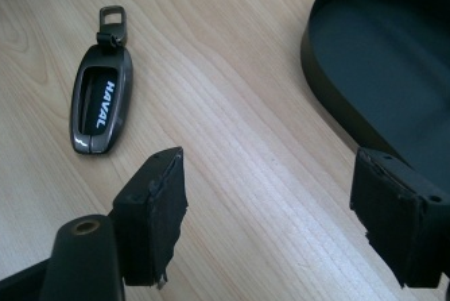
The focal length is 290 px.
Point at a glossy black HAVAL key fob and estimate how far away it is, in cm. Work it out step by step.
Position in the image: (104, 80)
Edges: (77, 75), (131, 85)
Span in the image = √((131 − 77)² + (85 − 75)²) = 55 px
True span ≈ 3.9 cm
Depth = focal length × true span ÷ span in the image = 290 × 3.9 ÷ 55 = 20.6 cm
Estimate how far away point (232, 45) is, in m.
0.250
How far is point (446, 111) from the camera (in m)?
0.238
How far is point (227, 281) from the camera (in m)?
0.191
